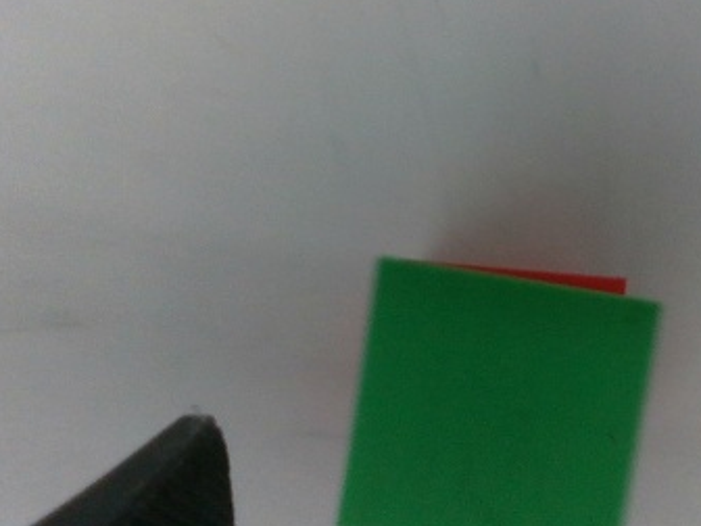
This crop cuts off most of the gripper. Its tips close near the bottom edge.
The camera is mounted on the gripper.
| end effector to the green cube at <499, 416> axial | 38 millimeters |
